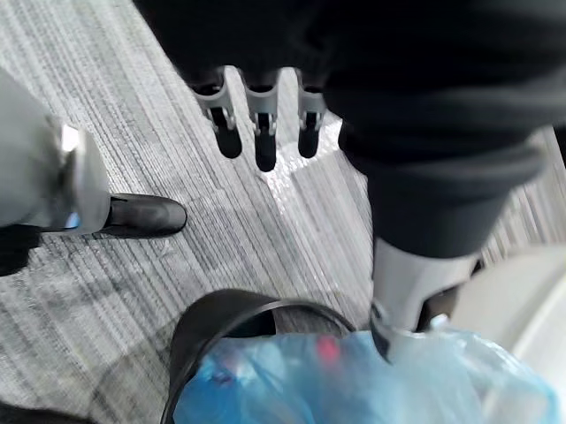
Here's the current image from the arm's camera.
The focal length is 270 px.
Which is more close to camera, pixel (378, 323) or pixel (485, 124)? pixel (485, 124)
Of the two, pixel (156, 340) and pixel (431, 340), which is closest to the camera? pixel (431, 340)
From the camera's point of view, is pixel (545, 291) or pixel (425, 100) farther away? pixel (545, 291)
Give me the depth of pixel (464, 335). 16.4cm
